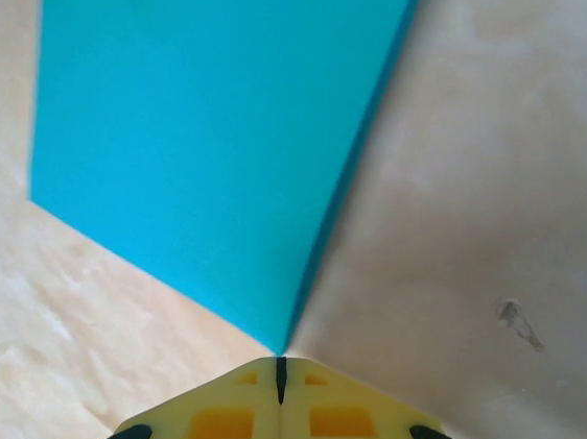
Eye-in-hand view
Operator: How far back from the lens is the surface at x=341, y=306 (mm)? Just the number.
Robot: 95
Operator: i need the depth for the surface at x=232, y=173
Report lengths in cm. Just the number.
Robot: 9.7
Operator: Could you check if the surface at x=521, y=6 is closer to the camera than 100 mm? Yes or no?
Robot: yes
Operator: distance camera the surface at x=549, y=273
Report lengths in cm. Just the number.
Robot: 7.7
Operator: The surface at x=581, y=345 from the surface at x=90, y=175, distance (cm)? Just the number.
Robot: 12.6
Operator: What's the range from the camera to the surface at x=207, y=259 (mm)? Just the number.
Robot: 107
